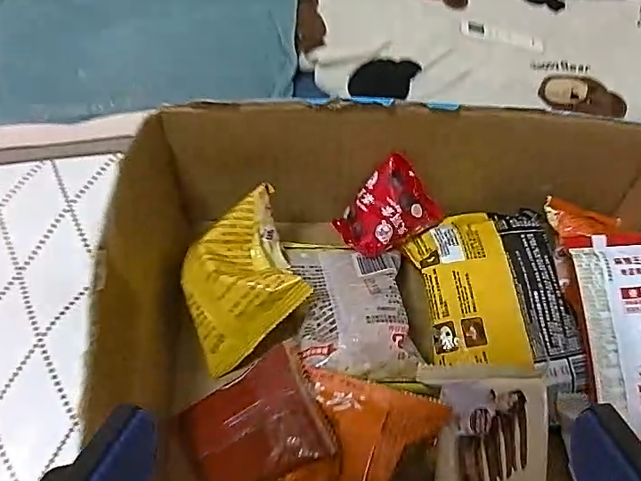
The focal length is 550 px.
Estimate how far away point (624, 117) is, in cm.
91.6
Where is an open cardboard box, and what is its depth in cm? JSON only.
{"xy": [145, 219], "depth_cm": 27.7}
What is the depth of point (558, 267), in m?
0.33
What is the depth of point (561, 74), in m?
0.94
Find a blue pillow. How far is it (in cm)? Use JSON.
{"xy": [136, 32], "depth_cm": 90.9}
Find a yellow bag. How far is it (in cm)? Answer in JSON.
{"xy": [239, 290], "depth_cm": 27.6}
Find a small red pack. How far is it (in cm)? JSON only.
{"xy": [390, 206], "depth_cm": 32.3}
